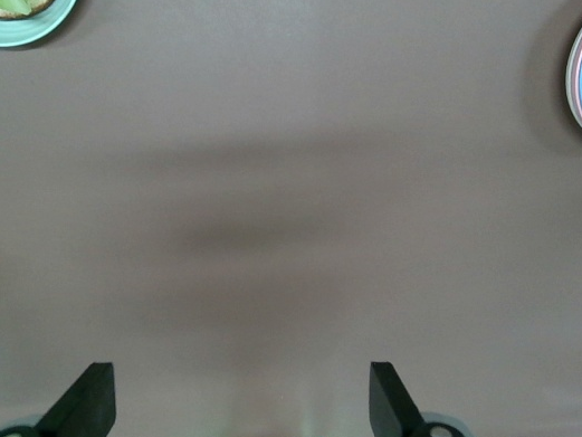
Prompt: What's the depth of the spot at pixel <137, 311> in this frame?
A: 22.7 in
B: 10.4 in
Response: A

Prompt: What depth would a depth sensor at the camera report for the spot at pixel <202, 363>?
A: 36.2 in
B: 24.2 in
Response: B

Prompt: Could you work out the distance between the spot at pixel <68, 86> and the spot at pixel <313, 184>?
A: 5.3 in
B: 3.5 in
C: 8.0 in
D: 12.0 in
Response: D

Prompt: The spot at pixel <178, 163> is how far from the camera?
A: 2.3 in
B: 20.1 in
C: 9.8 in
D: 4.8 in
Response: B

